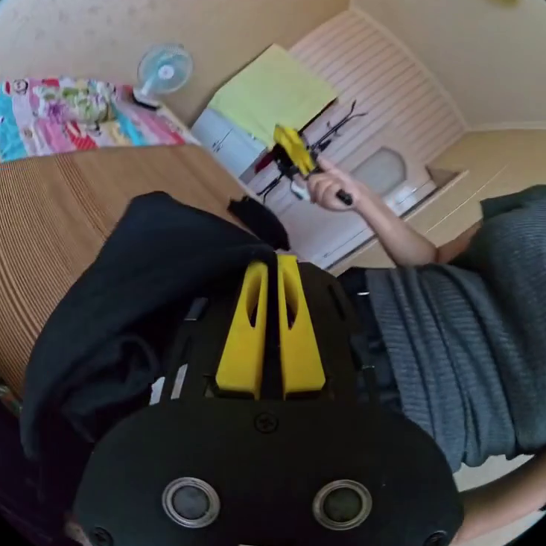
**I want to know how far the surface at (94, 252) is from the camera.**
Approximately 424 millimetres

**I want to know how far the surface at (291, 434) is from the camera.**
Approximately 46 millimetres

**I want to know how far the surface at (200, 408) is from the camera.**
Approximately 51 millimetres

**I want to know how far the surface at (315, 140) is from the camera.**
Approximately 1871 millimetres

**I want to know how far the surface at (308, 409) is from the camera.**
Approximately 52 millimetres

